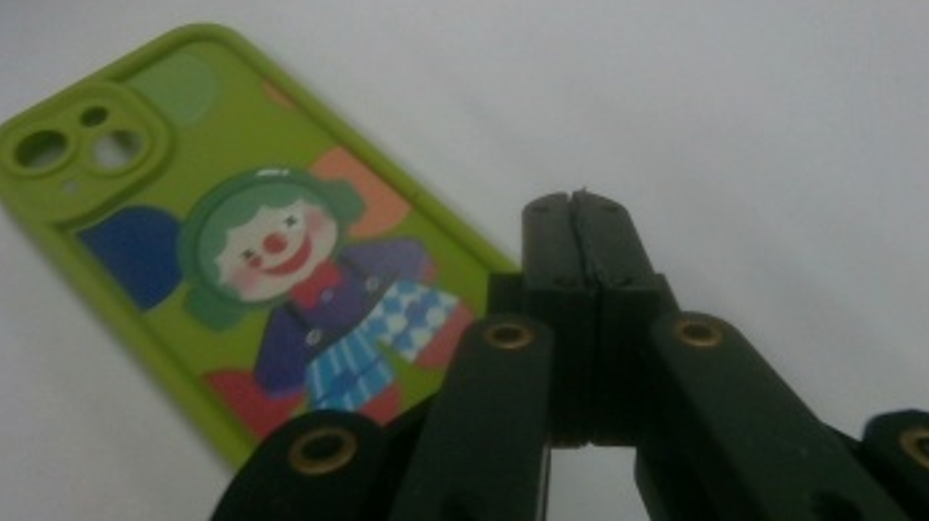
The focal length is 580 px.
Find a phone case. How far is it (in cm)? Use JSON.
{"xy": [278, 269], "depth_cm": 14.0}
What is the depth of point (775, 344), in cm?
15.6
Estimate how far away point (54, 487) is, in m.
0.12
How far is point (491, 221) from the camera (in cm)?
16.5
